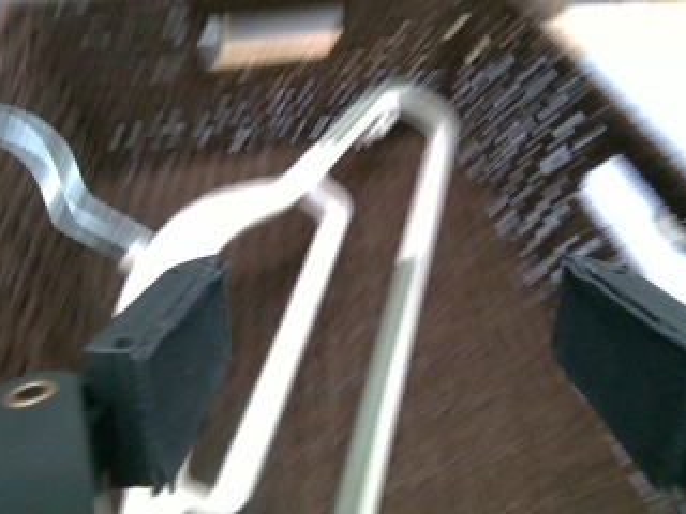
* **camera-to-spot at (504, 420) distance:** 23 centimeters.
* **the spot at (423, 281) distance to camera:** 27 centimeters.
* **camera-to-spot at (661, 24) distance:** 50 centimeters.
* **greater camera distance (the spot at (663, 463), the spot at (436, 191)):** The spot at (436, 191).
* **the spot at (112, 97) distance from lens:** 27 centimeters.
